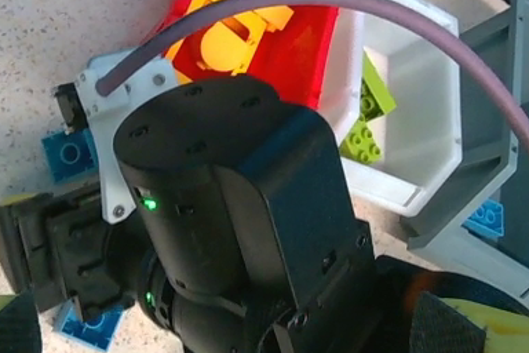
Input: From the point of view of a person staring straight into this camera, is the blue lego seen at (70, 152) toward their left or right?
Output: right
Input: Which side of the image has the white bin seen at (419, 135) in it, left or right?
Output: right
